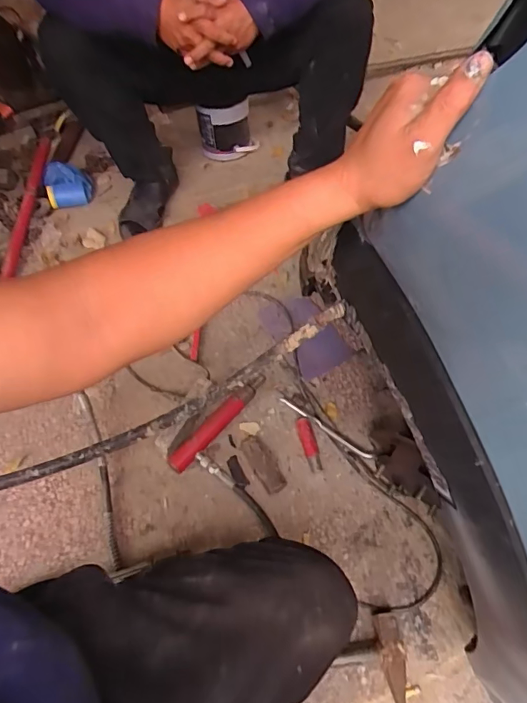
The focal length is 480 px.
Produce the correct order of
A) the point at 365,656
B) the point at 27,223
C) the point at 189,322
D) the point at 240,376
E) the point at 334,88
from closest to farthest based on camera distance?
1. the point at 189,322
2. the point at 240,376
3. the point at 365,656
4. the point at 334,88
5. the point at 27,223

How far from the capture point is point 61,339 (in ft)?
1.133

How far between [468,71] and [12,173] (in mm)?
1527

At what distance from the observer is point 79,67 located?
1.011 meters

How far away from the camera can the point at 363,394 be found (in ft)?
3.373

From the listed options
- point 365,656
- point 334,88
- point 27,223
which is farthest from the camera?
point 27,223

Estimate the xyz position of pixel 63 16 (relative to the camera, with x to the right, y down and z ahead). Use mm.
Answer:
(-384, -643, 915)

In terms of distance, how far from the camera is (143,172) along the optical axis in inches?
48.85

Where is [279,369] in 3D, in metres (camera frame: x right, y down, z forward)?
(0.036, 0.039, 1.063)

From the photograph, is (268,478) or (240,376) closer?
(240,376)

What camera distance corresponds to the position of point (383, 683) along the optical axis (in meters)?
0.754

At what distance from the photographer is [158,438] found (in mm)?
926

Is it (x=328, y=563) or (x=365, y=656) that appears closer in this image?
(x=328, y=563)

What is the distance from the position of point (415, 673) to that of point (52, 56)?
1.360 m

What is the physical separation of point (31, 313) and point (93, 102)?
3.091ft

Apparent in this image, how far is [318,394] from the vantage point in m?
1.039

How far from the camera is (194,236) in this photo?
38.5 centimetres

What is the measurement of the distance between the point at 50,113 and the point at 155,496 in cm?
137.0

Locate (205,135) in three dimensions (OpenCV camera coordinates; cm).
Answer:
(-17.2, -63.8, 140.9)

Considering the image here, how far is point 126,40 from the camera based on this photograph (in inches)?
37.02

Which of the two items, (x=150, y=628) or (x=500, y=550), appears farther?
(x=150, y=628)

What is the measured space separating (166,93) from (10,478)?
2.969 feet

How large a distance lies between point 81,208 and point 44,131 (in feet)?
1.469
